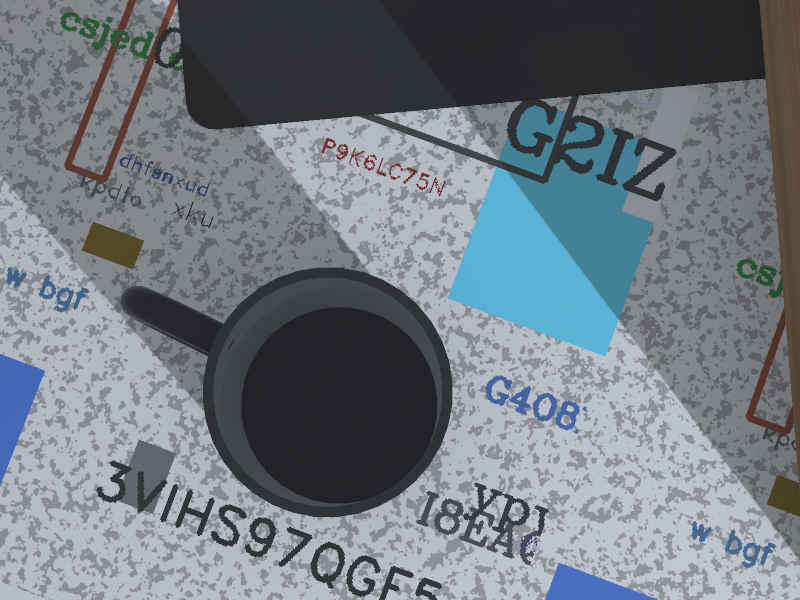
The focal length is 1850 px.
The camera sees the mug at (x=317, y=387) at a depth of 24.2 inches.
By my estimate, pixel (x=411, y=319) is 21.6 inches from the camera.
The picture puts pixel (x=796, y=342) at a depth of 23.9 inches.
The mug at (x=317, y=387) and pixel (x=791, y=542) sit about 6.5 inches from each other.
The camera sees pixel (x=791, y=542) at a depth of 24.2 inches.
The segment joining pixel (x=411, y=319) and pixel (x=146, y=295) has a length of 3.1 inches.
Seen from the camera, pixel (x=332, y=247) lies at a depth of 24.6 inches.
